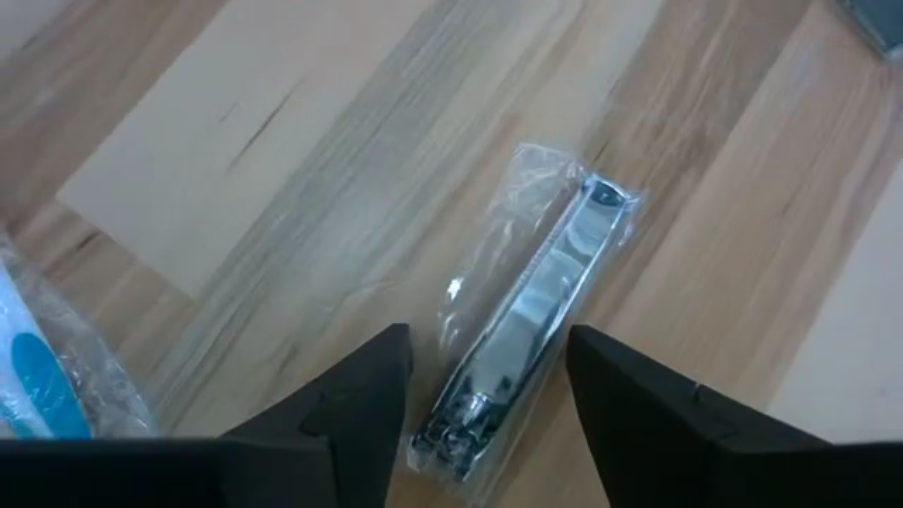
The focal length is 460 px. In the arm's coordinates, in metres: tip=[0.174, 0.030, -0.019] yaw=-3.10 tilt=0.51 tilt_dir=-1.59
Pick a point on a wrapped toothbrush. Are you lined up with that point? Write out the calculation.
Wrapped toothbrush: pixel (35, 388)
Where the gripper would land: (496, 337)
Error right in the picture ≈ -0.101 m
Error up in the picture ≈ -0.010 m
Picture right, in the arm's axes = (cos(yaw), sin(yaw)) = (cos(-3.10), sin(-3.10)) = (-0.999, -0.042)
Picture up, in the arm's axes = (-sin(yaw), cos(yaw)) = (0.042, -0.999)
Move = error right × picture right + error up × picture up = -0.101 × (-0.999, -0.042) + (-0.010) × (0.042, -0.999) = (0.100, 0.014) m
Goal = tip + move = (0.174, 0.030) + (0.100, 0.014) = (0.274, 0.044) m
Length of the move = √(0.100² + 0.014²) = 0.101 m
Lined up (within 0.02 m)? 0.101 ≥ 0.02, so no
